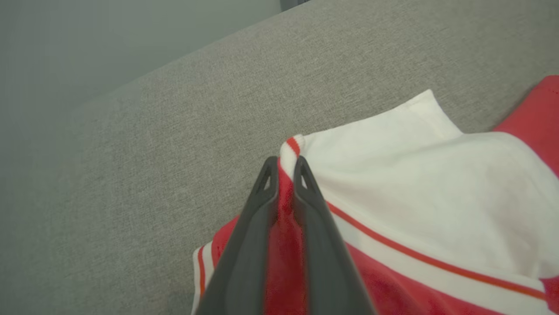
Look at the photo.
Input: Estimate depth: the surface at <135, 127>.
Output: Roughly 190 mm
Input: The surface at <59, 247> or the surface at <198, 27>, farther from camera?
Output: The surface at <198, 27>
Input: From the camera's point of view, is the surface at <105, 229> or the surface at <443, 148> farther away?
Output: The surface at <105, 229>
